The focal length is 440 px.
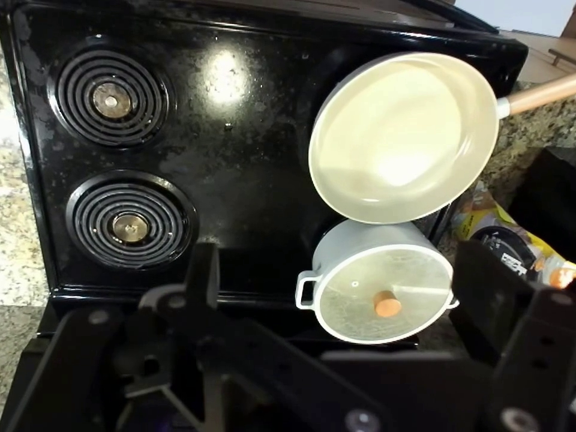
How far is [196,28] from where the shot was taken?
610 millimetres

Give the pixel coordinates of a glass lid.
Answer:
(353, 303)

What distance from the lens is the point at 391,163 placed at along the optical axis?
2.585ft

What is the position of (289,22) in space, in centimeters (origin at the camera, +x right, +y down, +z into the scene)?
(0.1, -27.5, 62.8)

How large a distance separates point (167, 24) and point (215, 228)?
363 mm

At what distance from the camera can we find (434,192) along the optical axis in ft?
2.624

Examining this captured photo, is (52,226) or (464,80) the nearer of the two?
(464,80)

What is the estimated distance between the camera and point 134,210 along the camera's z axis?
76.0cm

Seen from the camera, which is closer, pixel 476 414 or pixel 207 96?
pixel 476 414

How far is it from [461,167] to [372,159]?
14.8 centimetres

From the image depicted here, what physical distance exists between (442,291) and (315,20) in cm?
51.1

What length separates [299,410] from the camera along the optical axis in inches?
2.84

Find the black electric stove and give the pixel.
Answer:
[254, 179]

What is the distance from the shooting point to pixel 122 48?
60.5 centimetres

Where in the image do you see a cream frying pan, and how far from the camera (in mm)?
[404,138], 759 mm

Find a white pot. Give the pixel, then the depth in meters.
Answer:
(350,245), 0.767 meters

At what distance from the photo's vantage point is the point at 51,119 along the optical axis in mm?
648

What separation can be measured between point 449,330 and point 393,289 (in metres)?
0.417

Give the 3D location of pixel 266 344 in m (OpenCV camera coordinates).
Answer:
(-0.005, 0.027, 0.091)

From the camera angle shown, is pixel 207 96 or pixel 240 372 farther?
pixel 207 96

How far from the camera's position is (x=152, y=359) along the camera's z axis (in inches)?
4.35
